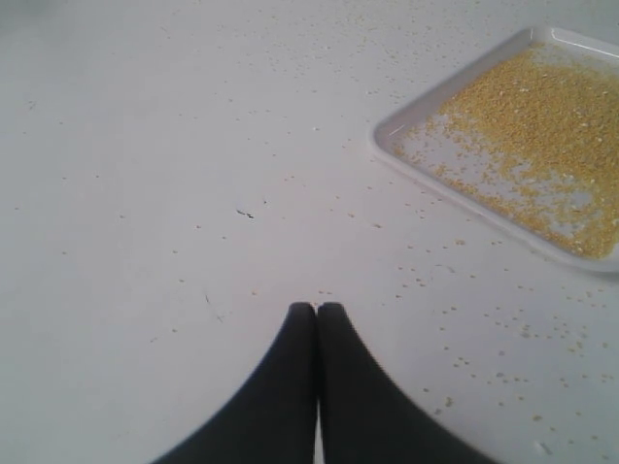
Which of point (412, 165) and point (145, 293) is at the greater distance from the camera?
Point (412, 165)
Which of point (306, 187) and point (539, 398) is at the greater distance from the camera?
Point (306, 187)
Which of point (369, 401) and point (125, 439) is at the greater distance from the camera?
Point (125, 439)
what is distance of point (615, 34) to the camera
460 mm
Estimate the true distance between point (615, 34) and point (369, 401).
528 mm
